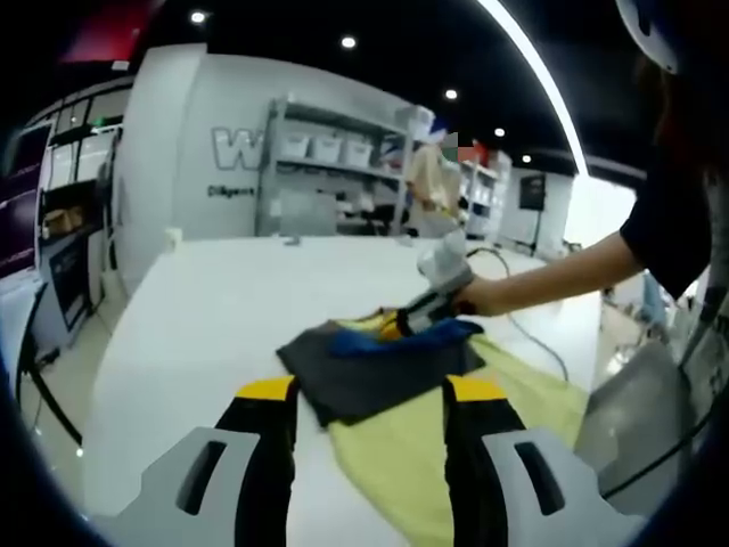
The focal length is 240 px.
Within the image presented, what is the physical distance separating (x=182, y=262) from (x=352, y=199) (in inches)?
97.06

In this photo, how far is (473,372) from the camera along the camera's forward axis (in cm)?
35.5

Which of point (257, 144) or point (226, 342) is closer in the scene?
point (226, 342)

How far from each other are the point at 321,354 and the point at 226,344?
0.160m

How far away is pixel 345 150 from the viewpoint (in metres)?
2.238

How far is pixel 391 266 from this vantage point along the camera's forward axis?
2.929 ft

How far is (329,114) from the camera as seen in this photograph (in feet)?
6.810

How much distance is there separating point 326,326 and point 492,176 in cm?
460.1

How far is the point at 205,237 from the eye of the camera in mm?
2197

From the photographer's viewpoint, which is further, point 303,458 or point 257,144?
point 257,144

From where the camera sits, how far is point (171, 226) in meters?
1.804

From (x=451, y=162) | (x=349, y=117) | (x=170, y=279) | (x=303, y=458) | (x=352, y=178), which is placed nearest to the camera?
(x=303, y=458)

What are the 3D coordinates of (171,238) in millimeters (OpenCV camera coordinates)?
(-688, -122, 628)

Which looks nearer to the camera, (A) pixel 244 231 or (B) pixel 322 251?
(B) pixel 322 251

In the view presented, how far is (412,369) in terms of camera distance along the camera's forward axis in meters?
0.346

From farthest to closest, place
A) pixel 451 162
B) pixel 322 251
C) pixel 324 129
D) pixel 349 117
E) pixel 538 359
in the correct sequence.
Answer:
pixel 324 129, pixel 349 117, pixel 451 162, pixel 322 251, pixel 538 359

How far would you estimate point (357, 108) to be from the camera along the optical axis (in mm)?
2696

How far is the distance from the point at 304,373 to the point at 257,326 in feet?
0.514

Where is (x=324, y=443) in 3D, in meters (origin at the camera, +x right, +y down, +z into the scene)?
(-0.048, 0.181, 0.209)

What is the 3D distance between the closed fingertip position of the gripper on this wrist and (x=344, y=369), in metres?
0.220

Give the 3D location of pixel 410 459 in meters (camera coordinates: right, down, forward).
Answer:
(0.043, 0.196, 0.198)

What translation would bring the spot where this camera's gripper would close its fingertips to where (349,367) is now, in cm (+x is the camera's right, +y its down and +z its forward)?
(-2.7, 8.5, 20.7)

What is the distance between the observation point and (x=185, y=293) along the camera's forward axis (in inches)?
17.37

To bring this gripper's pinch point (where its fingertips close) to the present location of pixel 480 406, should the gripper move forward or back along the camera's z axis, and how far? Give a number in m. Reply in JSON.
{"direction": "back", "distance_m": 0.050}

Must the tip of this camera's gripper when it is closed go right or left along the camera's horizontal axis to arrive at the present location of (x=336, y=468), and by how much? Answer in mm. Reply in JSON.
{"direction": "left", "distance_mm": 30}

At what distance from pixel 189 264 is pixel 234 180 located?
2086 millimetres

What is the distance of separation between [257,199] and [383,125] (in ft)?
5.336
